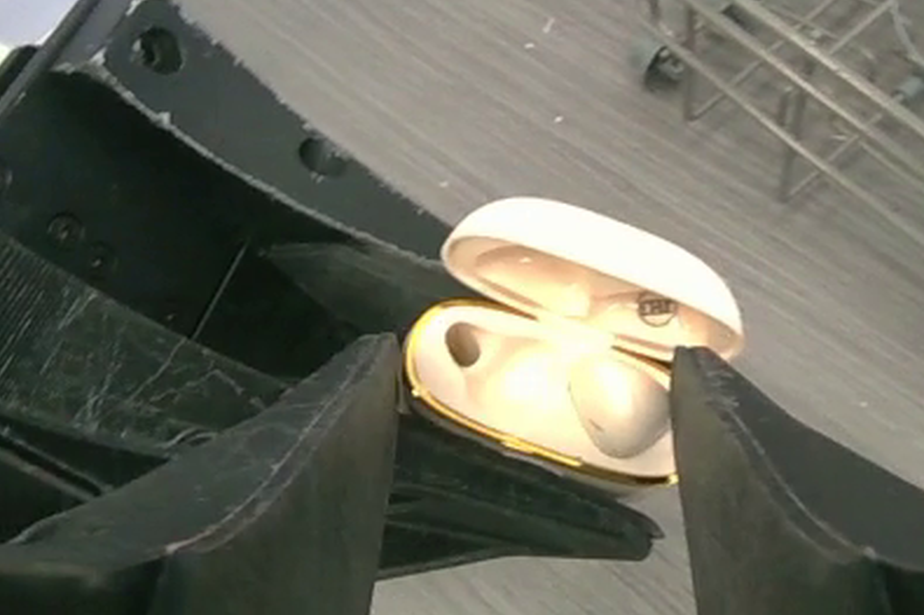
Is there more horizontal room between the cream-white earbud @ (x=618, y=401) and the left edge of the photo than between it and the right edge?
yes
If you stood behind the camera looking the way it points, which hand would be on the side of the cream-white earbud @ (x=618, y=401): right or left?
right
